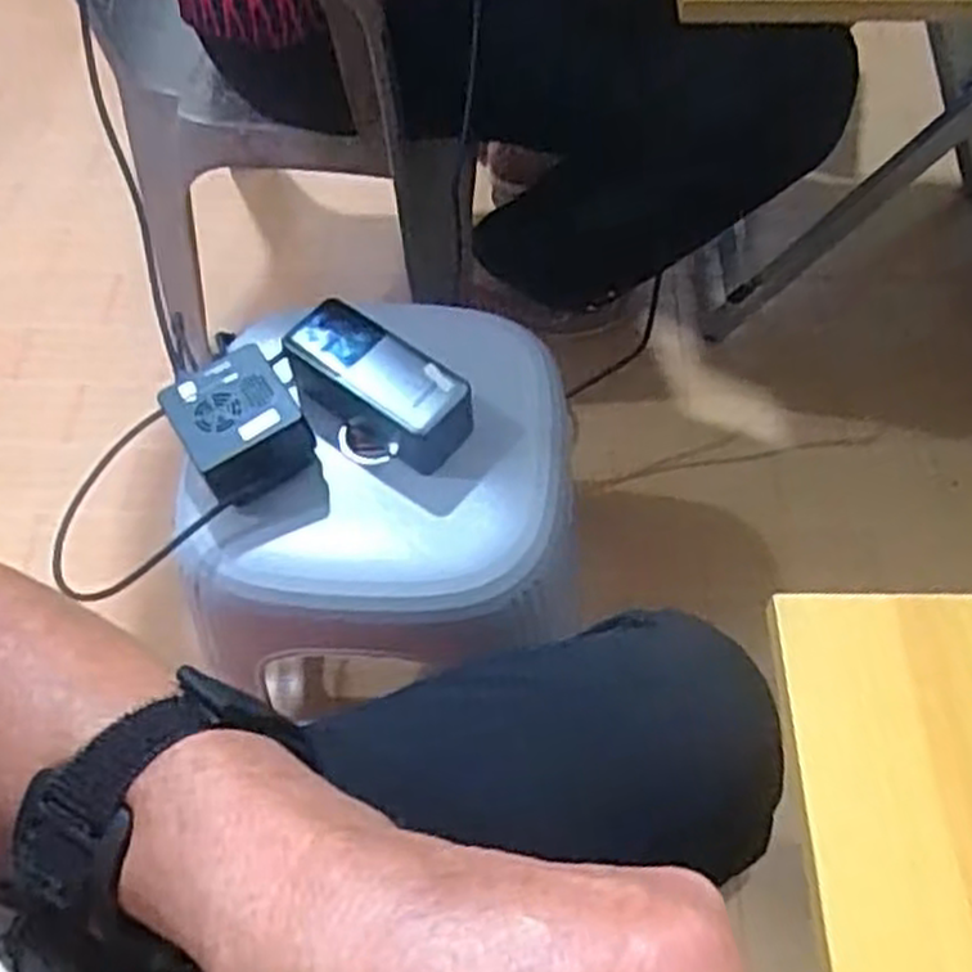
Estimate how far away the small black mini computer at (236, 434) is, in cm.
62.4
